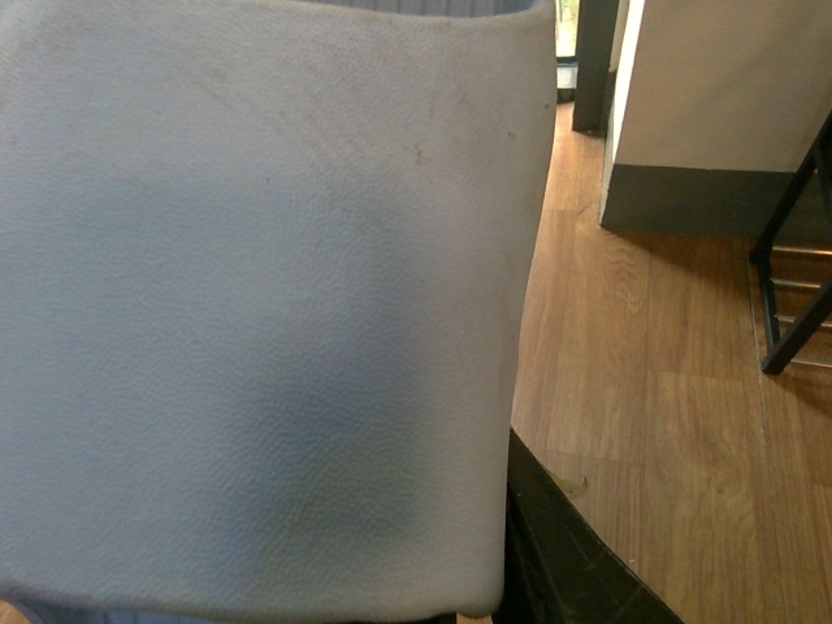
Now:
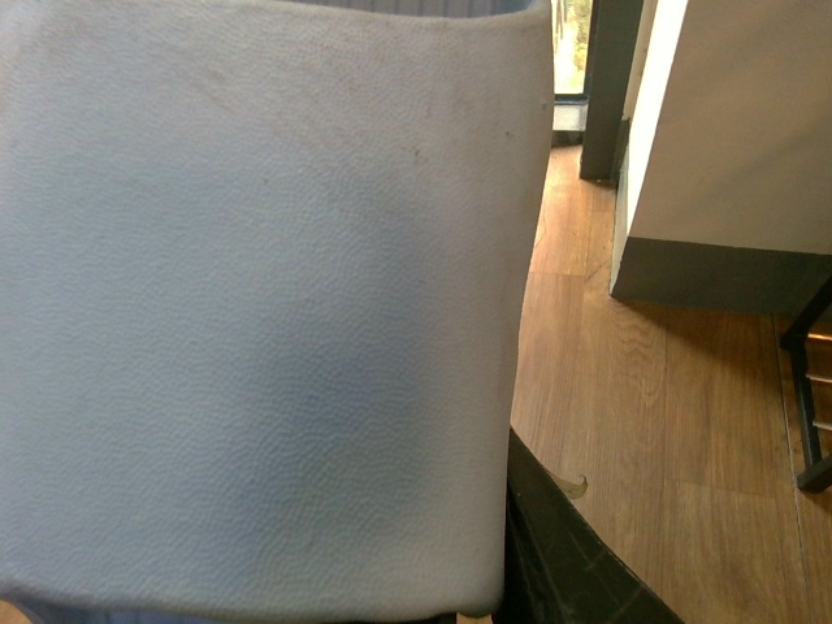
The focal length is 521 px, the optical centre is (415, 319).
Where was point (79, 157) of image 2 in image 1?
moved
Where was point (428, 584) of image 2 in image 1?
on the gripper
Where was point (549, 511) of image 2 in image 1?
on the gripper
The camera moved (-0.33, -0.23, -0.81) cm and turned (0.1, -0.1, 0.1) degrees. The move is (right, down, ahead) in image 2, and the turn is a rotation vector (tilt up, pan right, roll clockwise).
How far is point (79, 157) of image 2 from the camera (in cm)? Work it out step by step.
Match in image 1: it moved, so can't triangulate
Depth ≈ 6.0 cm
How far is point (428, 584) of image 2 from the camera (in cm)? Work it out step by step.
Match in image 1: it moves with the camera, so can't triangulate
Depth ≈ 5.7 cm
